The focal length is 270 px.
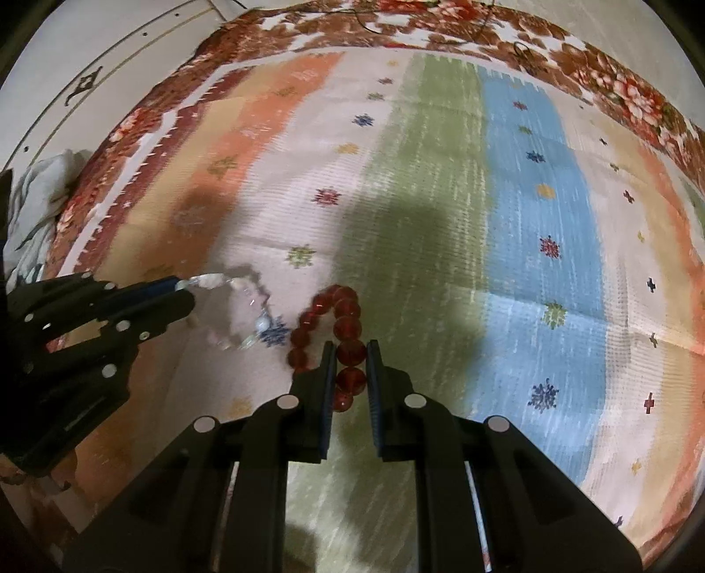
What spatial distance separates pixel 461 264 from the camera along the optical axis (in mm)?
180

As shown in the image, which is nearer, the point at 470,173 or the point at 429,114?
the point at 470,173

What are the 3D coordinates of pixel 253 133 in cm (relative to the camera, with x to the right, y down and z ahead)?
(-11.7, -17.8, 26.8)

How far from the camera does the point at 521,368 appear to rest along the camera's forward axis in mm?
146

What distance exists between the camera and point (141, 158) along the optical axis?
1.010 ft

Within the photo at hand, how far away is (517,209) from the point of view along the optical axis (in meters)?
0.192

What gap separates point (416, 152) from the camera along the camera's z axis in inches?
8.93

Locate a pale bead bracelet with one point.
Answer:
[238, 308]

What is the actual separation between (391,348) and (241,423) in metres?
0.109

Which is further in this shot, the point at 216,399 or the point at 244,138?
the point at 244,138

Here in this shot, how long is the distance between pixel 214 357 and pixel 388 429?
0.492 ft

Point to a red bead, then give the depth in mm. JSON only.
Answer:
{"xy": [351, 350], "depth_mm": 118}

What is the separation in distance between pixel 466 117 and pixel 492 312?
22.6 centimetres

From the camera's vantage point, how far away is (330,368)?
0.100 metres

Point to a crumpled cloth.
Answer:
(31, 206)

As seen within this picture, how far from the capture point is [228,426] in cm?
7.0

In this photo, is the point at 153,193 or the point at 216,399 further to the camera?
the point at 153,193

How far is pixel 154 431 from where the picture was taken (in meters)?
0.148

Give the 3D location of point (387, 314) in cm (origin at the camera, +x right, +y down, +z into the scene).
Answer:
(2.2, 1.9, 17.2)

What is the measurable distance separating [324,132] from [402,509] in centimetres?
33.0
